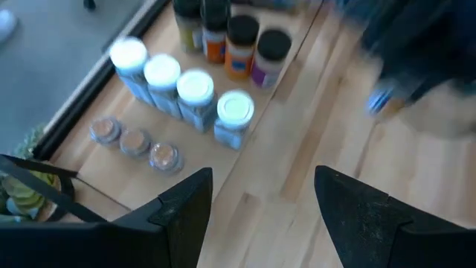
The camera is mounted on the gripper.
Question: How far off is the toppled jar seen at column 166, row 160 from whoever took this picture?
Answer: Seen from the camera, the toppled jar seen at column 166, row 160 lies at a depth of 31 cm.

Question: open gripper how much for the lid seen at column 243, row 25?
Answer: The real-world width of the lid seen at column 243, row 25 is close to 4 cm.

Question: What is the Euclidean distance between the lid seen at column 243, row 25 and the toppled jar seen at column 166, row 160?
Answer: The actual distance between the lid seen at column 243, row 25 and the toppled jar seen at column 166, row 160 is close to 20 cm.

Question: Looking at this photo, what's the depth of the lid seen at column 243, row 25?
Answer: Along the camera's viewing axis, the lid seen at column 243, row 25 is 32 cm out.

